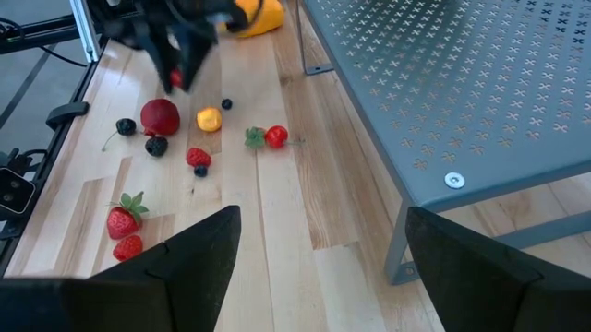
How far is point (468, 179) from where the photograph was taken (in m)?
0.147

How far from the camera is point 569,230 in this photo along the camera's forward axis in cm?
25.3

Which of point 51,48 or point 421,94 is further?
point 51,48

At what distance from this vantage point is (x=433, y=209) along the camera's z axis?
5.77 inches

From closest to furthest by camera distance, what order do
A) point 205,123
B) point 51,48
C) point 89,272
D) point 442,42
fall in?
point 442,42 → point 89,272 → point 205,123 → point 51,48

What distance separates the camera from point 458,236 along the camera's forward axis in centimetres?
8.0

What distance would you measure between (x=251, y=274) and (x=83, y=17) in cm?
57.9

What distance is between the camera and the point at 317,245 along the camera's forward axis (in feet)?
0.903

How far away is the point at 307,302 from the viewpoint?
0.247 metres

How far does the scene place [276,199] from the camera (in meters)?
0.312

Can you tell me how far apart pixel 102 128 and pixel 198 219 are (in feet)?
0.774

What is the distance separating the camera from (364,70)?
0.205 m

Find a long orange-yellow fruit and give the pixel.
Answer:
(254, 17)

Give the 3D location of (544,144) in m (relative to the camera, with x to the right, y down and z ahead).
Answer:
(0.126, -0.012, 0.152)

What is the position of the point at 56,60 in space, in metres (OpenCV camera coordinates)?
(-0.461, -0.205, 0.572)

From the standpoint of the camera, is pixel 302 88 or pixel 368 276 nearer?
pixel 368 276

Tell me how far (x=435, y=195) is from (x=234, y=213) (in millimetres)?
98

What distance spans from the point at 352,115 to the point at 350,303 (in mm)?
217
